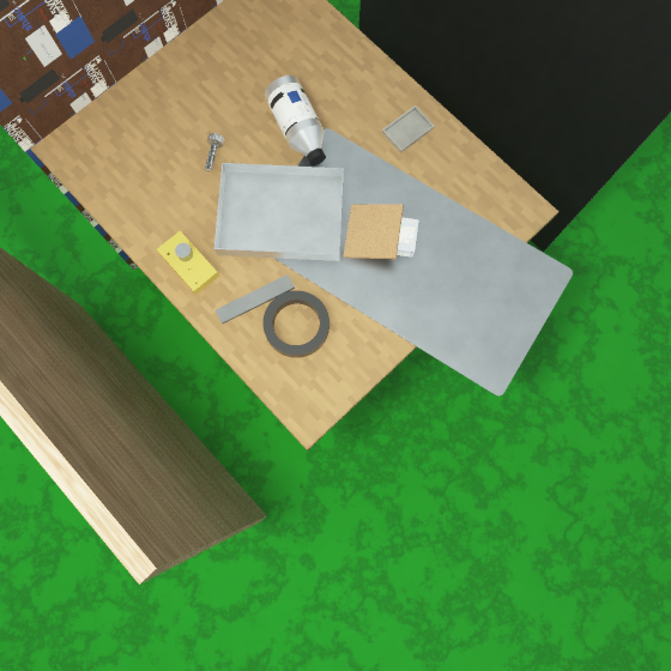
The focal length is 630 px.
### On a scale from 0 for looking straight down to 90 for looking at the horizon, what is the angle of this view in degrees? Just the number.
13

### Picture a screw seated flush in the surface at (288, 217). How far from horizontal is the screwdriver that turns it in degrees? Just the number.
90

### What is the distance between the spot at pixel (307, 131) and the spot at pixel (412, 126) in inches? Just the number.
8

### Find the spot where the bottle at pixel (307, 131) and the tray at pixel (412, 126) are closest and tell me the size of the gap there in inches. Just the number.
4

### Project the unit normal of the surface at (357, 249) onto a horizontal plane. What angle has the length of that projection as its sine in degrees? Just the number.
19

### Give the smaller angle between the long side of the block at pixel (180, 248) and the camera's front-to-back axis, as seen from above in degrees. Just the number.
44

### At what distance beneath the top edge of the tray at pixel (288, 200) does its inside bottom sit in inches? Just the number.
1

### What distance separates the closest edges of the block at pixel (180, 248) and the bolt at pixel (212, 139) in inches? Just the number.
5

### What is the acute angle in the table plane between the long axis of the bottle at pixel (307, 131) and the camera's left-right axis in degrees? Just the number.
65

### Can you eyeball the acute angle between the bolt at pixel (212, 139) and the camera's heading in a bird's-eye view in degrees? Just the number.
10

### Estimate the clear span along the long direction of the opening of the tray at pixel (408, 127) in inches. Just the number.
3

